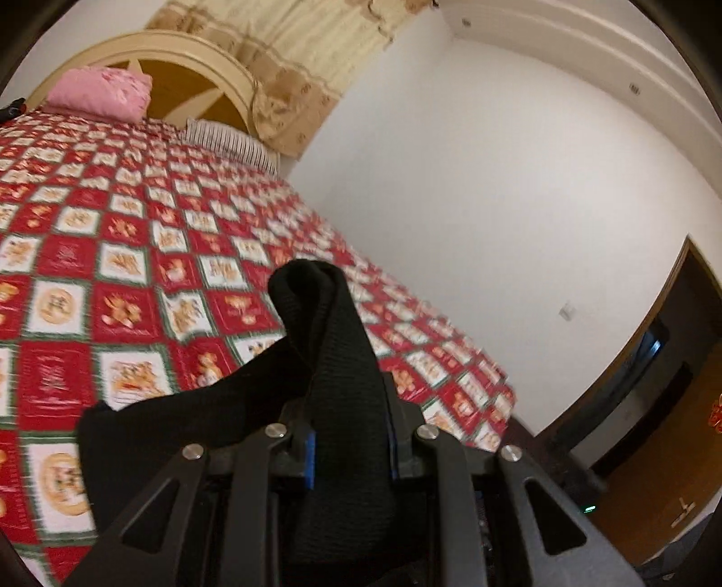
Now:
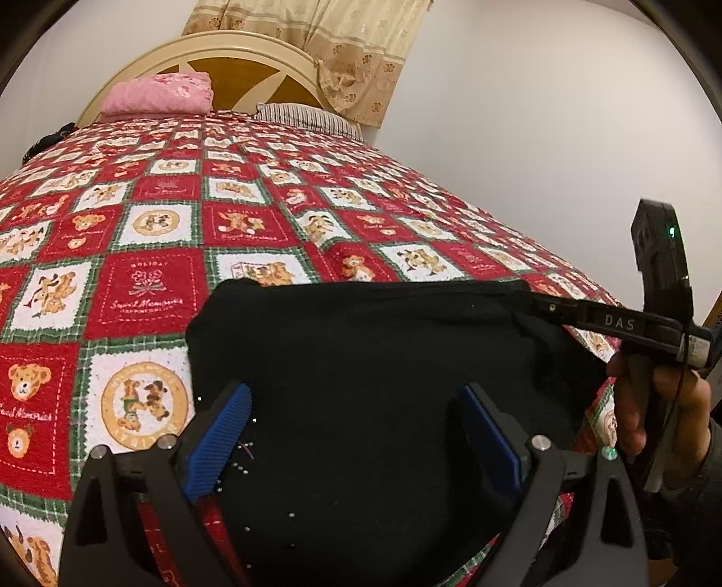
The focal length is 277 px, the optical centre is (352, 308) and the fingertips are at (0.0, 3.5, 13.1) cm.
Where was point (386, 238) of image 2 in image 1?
[244, 328]
